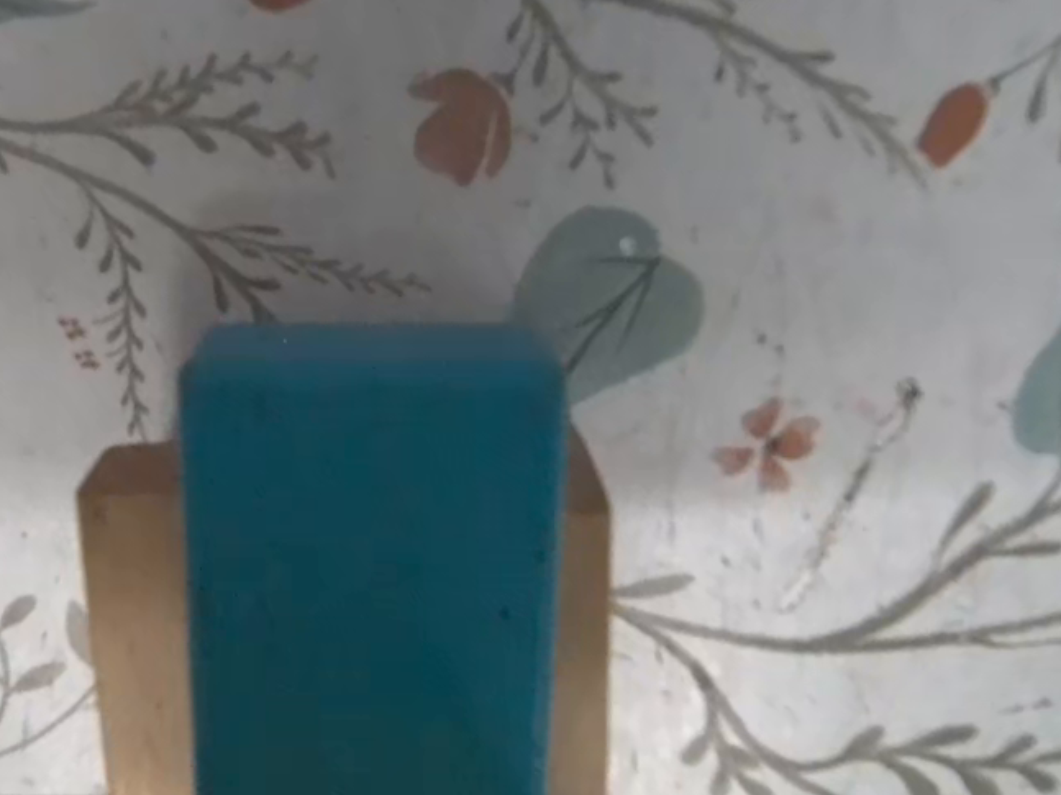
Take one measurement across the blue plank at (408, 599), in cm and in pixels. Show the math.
Real size ≈ 2.8 cm
Edges: (191, 599), (553, 599)
Size in the image = 553 - 191 = 362 px
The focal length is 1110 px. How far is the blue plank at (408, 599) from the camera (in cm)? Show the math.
Distance from the camera = focal length × real size / size in the image = 1110 × 2.8 / 362 = 8.6 cm
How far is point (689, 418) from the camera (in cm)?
12.8
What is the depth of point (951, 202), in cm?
12.1
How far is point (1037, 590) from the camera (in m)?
0.132
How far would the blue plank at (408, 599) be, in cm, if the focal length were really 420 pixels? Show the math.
Distance from the camera = focal length × real size / size in the image = 420 × 2.8 / 362 = 3.2 cm
